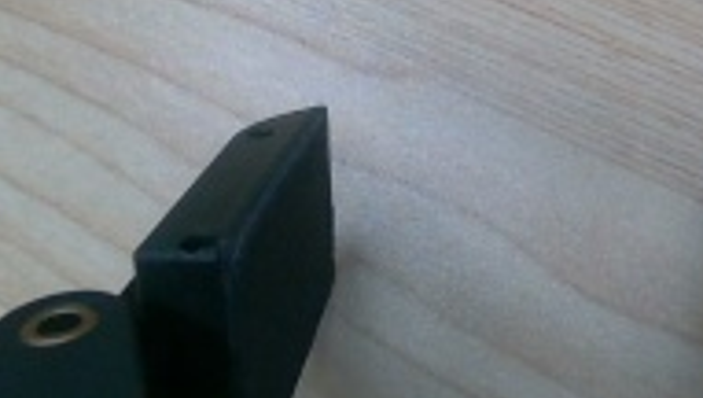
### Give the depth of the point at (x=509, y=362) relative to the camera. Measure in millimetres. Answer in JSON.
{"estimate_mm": 100}

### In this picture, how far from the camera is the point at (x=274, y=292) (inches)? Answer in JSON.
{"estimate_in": 3.0}

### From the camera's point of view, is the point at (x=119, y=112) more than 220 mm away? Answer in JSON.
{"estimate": false}

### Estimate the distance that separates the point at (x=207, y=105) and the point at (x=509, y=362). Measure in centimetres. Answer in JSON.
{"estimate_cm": 5.8}

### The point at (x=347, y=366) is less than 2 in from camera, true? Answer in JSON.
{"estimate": false}

